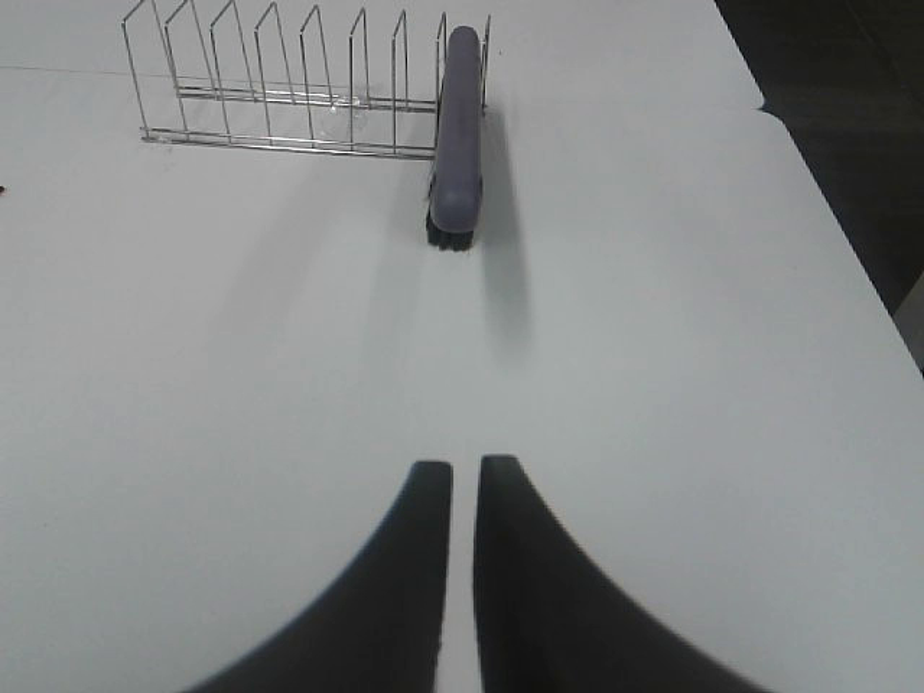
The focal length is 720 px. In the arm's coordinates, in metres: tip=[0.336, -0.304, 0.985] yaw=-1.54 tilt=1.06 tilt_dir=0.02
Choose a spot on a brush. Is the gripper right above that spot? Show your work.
Brush: pixel (459, 130)
Going straight down, the gripper lands: below the image
Offset right in the image ≈ 0.008 m
Offset up in the image ≈ 0.340 m
Image right, in the arm's axes = (cos(yaw), sin(yaw)) = (cos(-1.54), sin(-1.54)) = (0.031, -1.000)
Image up, in the arm's axes = (-sin(yaw), cos(yaw)) = (1.000, 0.031)
Move = offset right · image right + offset up · image up = 0.008 · (0.031, -1.000) + 0.340 · (1.000, 0.031) = (0.340, 0.003) m
New position = tip + move = (0.336, -0.304) + (0.340, 0.003) = (0.676, -0.301) m
Distance to move = √(0.340² + 0.003²) = 0.340 m
Lined up (within 0.02 m)? 0.340 ≥ 0.02, so no
